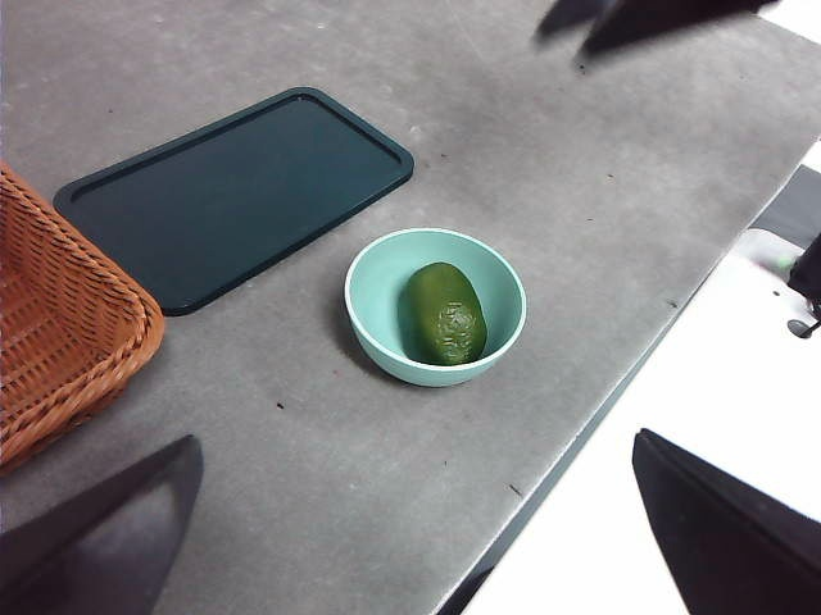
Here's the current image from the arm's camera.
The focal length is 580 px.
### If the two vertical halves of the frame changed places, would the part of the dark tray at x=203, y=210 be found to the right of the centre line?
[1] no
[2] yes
2

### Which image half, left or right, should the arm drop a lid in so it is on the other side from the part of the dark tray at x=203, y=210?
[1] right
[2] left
1

